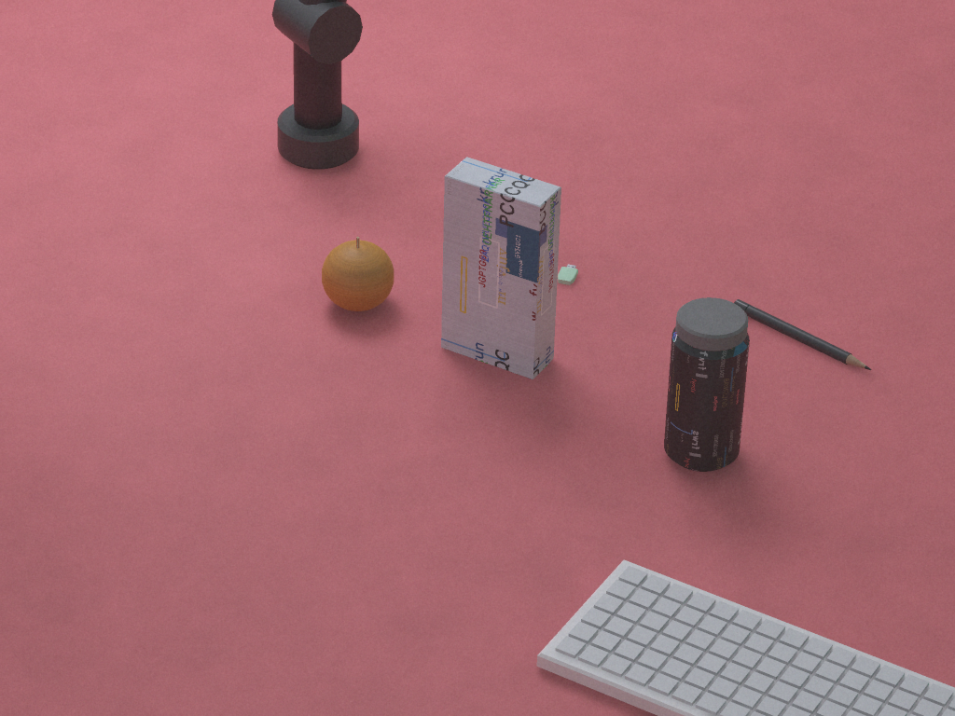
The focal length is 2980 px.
Prompt: What is the depth value of the jar near 707,384, in metres?
Response: About 2.30 meters

Prompt: What is the depth value of the spot at 246,595, in metres?
Response: About 2.22 meters

Prompt: What is the depth value of the box near 500,267, in metres?
Response: About 2.41 meters

Prompt: What is the depth value of the keyboard near 723,658, in metres?
Response: About 2.15 meters

